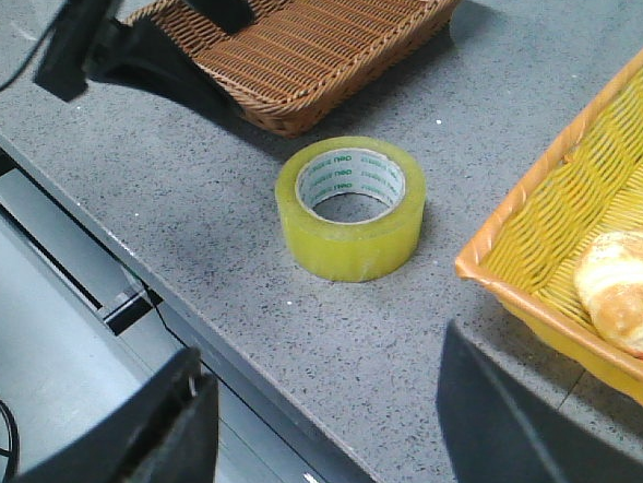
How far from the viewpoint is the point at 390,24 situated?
601 mm

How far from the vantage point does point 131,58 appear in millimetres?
278

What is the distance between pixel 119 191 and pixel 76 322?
3.508 feet

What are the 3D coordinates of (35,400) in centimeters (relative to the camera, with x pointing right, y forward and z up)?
(-67.2, 126.8, -37.3)

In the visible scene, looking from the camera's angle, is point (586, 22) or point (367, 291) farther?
point (586, 22)

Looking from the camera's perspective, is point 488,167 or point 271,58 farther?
point 271,58

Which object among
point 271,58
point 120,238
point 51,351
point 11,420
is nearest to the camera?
point 120,238

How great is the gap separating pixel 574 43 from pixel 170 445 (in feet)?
2.055

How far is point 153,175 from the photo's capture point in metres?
0.481

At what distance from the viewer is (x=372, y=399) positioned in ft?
1.107

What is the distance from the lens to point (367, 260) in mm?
377

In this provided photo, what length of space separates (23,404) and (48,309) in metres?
0.264

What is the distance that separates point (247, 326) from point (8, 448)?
1.110 metres

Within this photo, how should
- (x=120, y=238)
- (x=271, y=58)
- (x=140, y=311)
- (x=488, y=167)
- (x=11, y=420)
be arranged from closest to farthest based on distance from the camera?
(x=120, y=238) < (x=488, y=167) < (x=271, y=58) < (x=140, y=311) < (x=11, y=420)

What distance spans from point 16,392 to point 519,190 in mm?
1322

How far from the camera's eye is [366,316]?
377 millimetres

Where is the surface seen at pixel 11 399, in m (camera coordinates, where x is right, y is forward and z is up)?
(-0.730, 1.270, -0.371)

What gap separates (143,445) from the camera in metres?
0.077

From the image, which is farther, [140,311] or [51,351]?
[51,351]

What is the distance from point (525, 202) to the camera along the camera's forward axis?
0.350 m

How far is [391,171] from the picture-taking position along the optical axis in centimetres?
41.2

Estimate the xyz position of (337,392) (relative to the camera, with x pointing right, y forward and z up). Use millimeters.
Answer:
(10, 341, -95)

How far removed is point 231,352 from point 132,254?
0.122 metres
